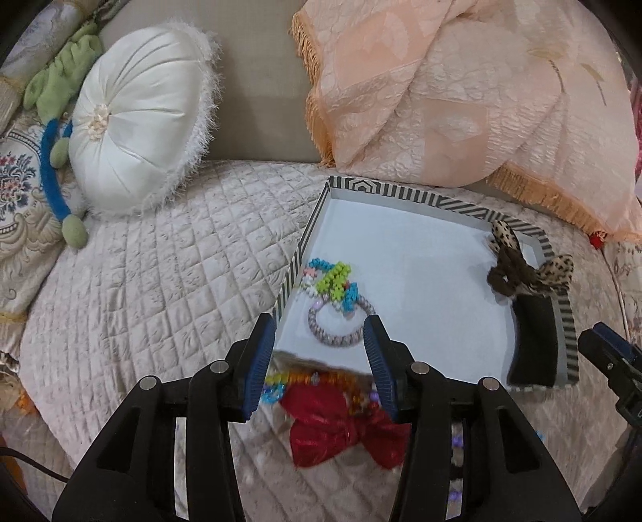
Would the leopard bow at (518, 275) be farther from the viewpoint than the red bow at (345, 430)?
yes

Of point (234, 131) and the peach fringed cover at (462, 88), which sits deeper in the scene?
point (234, 131)

how far the peach fringed cover at (462, 88) from point (238, 384)
[mm] Just the number.
395

